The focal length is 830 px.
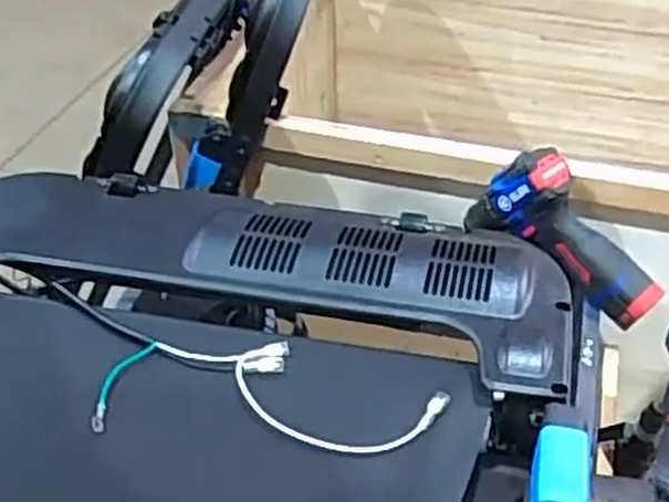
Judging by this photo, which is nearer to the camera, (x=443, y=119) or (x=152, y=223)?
(x=152, y=223)

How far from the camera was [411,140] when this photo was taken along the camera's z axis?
2.958ft

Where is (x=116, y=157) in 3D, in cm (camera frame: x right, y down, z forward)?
(-20.8, -9.0, 83.6)

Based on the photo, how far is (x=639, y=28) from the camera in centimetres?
133.5

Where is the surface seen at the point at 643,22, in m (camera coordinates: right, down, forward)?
(0.502, -0.372, 1.327)

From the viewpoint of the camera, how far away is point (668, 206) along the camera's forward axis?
0.837m

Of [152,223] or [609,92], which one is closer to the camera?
[152,223]

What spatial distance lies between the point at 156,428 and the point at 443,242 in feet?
0.778

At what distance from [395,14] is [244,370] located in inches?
39.96

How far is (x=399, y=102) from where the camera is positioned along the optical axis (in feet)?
5.003

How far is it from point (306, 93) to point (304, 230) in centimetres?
86.2

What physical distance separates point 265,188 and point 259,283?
438 mm

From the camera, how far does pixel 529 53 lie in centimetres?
142.1

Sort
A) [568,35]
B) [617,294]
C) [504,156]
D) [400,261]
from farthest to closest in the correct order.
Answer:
[568,35] > [504,156] > [617,294] > [400,261]

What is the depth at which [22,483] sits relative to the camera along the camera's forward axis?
53.3 centimetres

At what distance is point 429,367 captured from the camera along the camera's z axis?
1.824 ft

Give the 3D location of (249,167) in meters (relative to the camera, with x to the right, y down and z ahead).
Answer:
(-0.095, -0.095, 0.969)

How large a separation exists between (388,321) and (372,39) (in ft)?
3.246

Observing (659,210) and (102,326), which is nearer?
(102,326)

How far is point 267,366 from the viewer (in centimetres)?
55.2

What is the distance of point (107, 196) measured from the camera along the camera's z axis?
2.222 feet

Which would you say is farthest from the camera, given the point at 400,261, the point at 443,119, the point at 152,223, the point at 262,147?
the point at 443,119

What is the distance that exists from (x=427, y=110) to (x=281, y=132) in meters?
0.647
